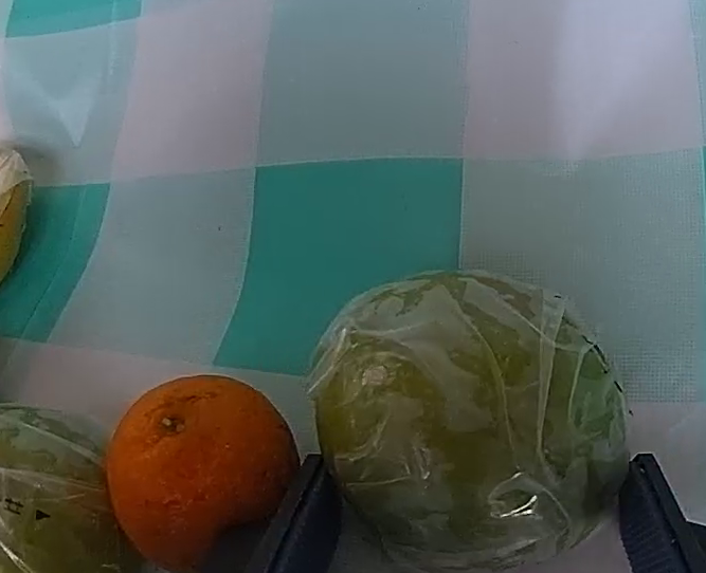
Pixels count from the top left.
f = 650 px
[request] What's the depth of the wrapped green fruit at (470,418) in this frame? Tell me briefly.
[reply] It's 0.095 m away.
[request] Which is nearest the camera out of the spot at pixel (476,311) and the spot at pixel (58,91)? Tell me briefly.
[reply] The spot at pixel (476,311) is the nearer one.
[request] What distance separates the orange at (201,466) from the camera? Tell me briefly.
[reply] It's about 0.108 m away.
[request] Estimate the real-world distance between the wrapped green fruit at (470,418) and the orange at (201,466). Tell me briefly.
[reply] About 0.047 m.
